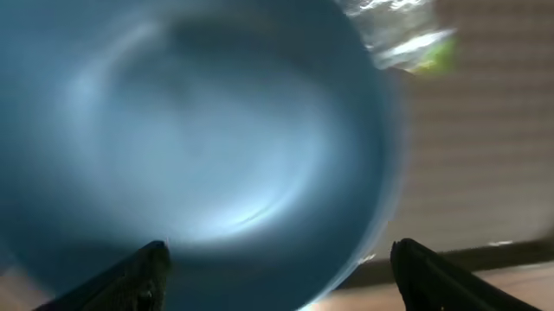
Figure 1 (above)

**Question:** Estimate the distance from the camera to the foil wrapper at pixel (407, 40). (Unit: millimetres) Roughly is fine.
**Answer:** approximately 180 millimetres

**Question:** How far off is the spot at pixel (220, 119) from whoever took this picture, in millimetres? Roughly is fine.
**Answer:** approximately 174 millimetres

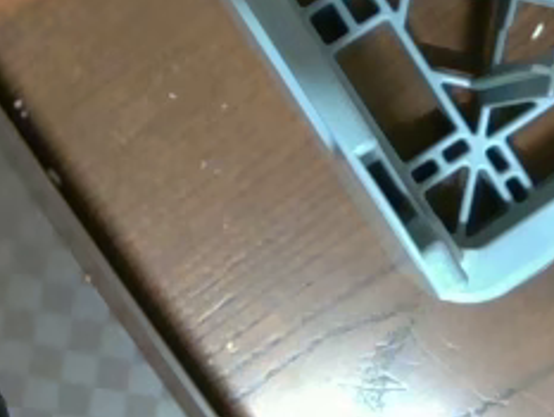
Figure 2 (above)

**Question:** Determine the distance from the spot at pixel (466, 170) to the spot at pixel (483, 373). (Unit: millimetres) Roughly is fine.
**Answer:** approximately 82 millimetres

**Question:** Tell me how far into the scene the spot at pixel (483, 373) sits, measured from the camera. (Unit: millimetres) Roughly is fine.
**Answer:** approximately 301 millimetres

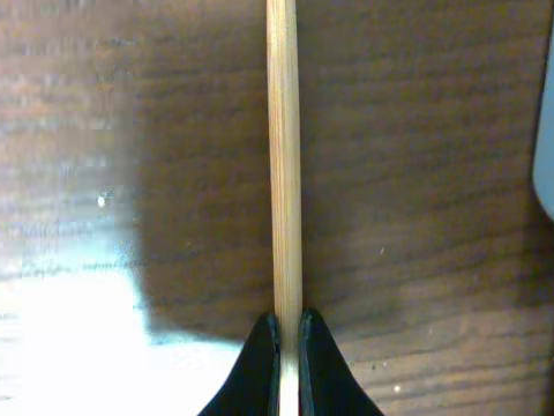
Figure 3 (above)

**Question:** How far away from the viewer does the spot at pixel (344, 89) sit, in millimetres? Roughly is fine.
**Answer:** approximately 89 millimetres

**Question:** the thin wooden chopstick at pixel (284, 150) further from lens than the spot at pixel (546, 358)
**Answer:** no

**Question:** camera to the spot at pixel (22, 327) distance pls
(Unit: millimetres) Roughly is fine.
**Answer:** approximately 92 millimetres

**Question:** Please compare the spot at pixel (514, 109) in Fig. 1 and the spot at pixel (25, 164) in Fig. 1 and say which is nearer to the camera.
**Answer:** the spot at pixel (25, 164) in Fig. 1

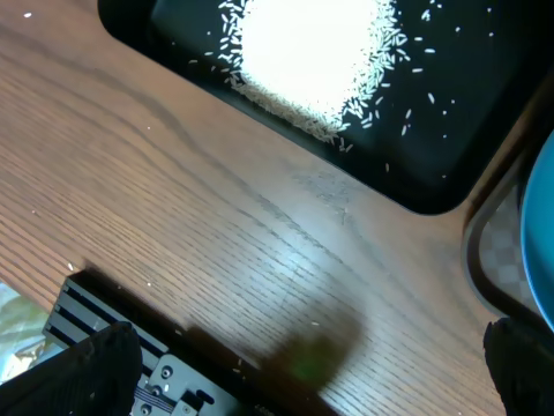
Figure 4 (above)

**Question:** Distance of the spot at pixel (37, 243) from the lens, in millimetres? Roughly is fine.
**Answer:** approximately 348 millimetres

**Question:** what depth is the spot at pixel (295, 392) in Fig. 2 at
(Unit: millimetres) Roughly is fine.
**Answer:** approximately 306 millimetres

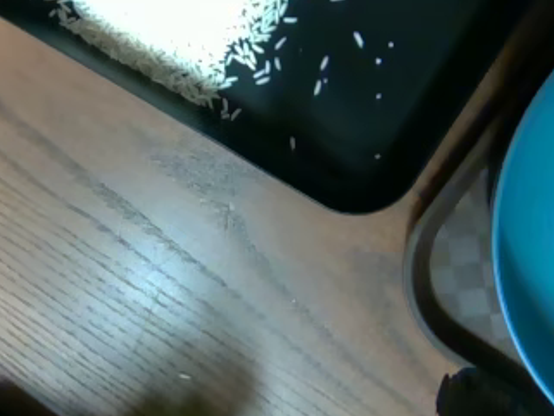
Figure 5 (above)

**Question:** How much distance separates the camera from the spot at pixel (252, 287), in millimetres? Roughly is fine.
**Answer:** approximately 277 millimetres

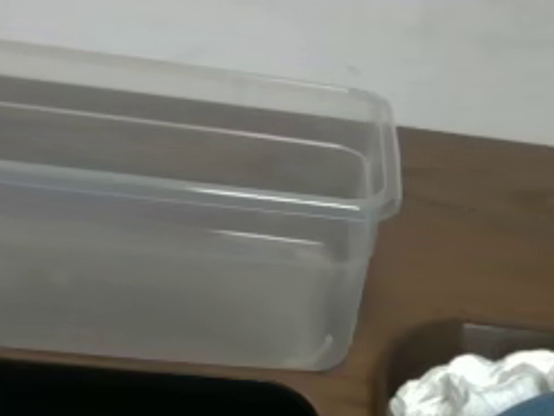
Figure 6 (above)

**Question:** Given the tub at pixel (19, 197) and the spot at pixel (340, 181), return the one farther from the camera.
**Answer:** the spot at pixel (340, 181)

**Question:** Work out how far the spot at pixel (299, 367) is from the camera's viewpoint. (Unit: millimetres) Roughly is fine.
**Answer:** approximately 353 millimetres

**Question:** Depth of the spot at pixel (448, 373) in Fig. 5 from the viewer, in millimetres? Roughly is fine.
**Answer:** approximately 280 millimetres

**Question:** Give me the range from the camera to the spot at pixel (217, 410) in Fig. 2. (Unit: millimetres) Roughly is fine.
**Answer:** approximately 308 millimetres

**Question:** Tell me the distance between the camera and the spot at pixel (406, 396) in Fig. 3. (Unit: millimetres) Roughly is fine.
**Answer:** approximately 108 millimetres

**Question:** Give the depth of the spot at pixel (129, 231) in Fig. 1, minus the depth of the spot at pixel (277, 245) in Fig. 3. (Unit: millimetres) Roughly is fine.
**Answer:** 81 millimetres

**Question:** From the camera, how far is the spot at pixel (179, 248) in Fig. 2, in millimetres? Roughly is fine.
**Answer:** approximately 303 millimetres

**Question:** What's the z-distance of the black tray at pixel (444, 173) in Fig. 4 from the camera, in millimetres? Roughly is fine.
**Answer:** approximately 244 millimetres

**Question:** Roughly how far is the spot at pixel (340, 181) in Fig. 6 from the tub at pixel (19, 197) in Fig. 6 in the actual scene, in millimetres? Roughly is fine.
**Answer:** approximately 171 millimetres

